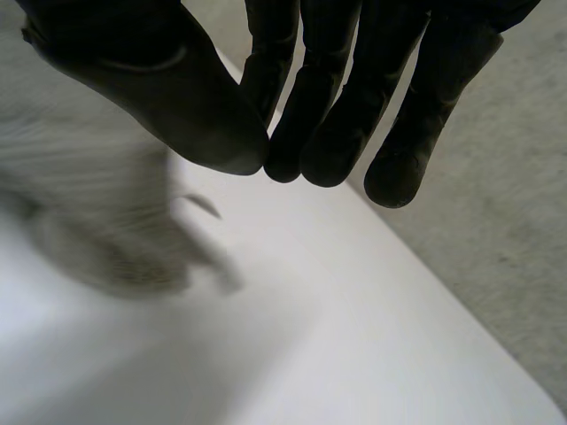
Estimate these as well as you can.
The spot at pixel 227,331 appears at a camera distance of 29.9 centimetres.
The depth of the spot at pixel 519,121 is 56.5 centimetres.
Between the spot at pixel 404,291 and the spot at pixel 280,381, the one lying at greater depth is the spot at pixel 404,291.
